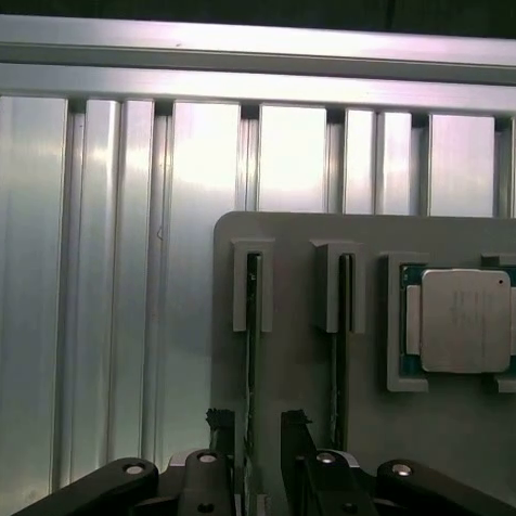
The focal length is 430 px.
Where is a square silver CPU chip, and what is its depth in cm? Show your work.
Location: (466, 302)
Opposite edges: (465, 269), (465, 373)
Apparent size = 373 - 269 = 104 px
Actual size ≈ 4.3 cm
Distance = focal length * actual size / apparent size = 430 * 4.3 / 104 = 17.8 cm
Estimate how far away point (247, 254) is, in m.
0.167
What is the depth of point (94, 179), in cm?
19.5
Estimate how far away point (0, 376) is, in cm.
19.1
